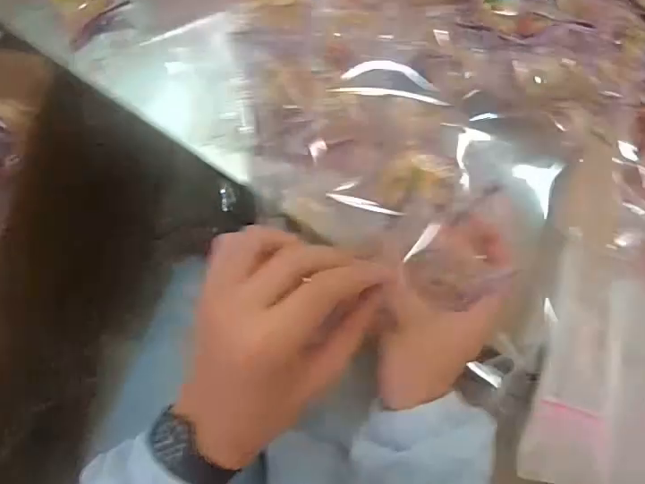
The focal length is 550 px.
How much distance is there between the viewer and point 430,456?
314mm

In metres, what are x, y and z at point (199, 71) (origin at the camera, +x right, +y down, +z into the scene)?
(-0.117, -0.160, 0.493)

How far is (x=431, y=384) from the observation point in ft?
1.173

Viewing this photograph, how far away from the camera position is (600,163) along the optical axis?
1.852 feet

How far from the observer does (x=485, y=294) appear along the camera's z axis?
0.353 m

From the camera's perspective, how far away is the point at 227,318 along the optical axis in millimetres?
276

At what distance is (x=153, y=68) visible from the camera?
48.9 centimetres

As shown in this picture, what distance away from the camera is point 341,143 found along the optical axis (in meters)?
0.498

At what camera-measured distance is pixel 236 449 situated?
0.933ft

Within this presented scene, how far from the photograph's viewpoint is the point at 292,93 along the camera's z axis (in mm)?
488
